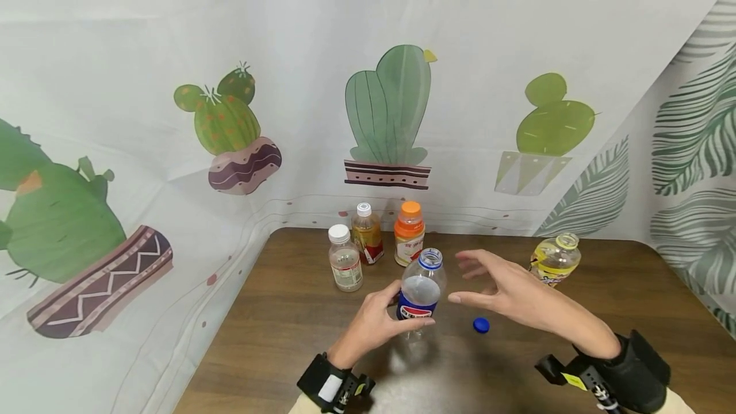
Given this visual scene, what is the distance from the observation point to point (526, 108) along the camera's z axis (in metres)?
0.47

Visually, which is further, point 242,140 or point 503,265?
point 242,140

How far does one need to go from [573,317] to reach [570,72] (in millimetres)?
390

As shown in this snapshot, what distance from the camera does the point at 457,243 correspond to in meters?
0.80

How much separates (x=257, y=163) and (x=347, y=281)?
34.3 cm

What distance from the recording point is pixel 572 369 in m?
0.30

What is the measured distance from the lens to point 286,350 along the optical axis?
532 mm

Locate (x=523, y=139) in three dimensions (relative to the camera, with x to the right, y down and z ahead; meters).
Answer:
(0.279, -0.141, 0.513)

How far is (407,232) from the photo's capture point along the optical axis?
0.59m

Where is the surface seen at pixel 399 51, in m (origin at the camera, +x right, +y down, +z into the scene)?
(0.040, -0.268, 0.425)

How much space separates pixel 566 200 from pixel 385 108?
1.535ft

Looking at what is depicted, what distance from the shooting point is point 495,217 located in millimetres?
685

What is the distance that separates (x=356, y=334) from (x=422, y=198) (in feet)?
1.22

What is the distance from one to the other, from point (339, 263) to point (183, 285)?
0.28 metres

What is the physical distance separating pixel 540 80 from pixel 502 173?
8.06 inches

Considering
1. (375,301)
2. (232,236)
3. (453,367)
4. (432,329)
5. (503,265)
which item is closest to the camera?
(503,265)

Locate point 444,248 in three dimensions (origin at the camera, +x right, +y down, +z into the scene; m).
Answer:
(0.210, 0.134, 0.817)

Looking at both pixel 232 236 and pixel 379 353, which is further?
pixel 232 236

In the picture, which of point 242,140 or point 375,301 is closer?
point 375,301

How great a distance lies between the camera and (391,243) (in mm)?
728

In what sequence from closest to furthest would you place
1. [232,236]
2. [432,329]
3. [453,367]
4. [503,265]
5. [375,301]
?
[503,265] → [375,301] → [453,367] → [432,329] → [232,236]

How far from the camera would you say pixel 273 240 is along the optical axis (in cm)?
76.5

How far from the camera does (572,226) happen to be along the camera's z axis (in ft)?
2.21
